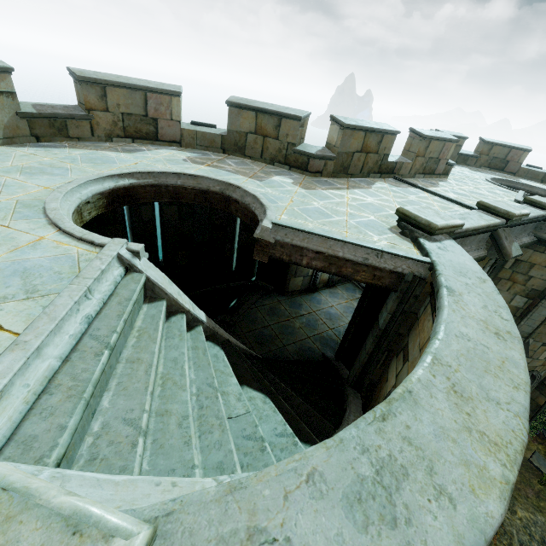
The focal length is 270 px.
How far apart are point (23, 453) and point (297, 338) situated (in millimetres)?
7442

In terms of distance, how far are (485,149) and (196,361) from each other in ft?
63.9

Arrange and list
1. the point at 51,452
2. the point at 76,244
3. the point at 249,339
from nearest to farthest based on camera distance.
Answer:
the point at 51,452 < the point at 76,244 < the point at 249,339

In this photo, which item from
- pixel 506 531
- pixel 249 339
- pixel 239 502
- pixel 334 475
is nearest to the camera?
pixel 239 502

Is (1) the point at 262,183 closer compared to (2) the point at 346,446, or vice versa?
(2) the point at 346,446

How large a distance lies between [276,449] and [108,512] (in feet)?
8.08

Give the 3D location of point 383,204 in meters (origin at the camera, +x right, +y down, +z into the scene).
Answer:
(2.75, -1.71, 6.80)

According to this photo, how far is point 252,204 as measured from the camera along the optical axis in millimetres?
5664

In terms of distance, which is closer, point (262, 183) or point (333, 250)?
point (333, 250)

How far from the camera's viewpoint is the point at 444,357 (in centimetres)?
255

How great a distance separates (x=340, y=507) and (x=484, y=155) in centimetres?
2004

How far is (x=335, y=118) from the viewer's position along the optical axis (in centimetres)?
749

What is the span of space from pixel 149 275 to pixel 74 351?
123 cm

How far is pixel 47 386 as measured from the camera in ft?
6.68

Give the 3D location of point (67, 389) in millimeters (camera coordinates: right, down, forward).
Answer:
(-1537, 872, 2045)

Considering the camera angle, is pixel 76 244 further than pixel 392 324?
No

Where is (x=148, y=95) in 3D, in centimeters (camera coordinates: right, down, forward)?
(-331, -474, 728)

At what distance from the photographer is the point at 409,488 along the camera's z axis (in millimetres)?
1610

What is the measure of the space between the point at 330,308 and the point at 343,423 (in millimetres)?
6099

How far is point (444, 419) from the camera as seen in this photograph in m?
2.02

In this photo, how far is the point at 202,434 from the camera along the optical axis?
2.72 m

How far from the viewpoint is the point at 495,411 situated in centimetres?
215

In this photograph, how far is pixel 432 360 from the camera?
249 cm
